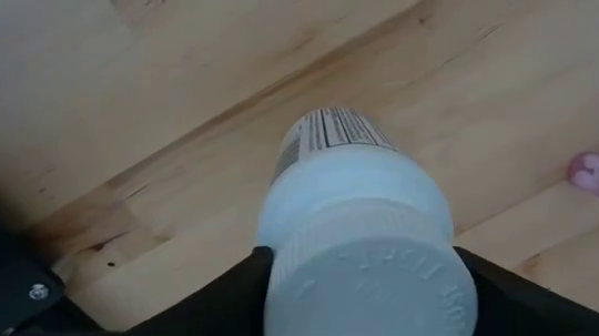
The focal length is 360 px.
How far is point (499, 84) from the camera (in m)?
0.20
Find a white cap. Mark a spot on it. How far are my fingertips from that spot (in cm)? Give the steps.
Where the fingertips would meet: at (363, 266), depth ≈ 11.0 cm
White cap: at (371, 308), depth ≈ 8.1 cm
Ahead = object depth - fingertip depth = 8.1 - 11.0 = -2.9 cm
Right of the fingertips ≈ -0.1 cm
Down from the fingertips ≈ 0.5 cm
Total distance = sqrt(ahead^2 + right^2 + down^2) = sqrt((-2.9)^2 + (-0.1)^2 + 0.5^2) = 2.9 cm
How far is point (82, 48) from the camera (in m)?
0.17
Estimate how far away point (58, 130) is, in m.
0.18
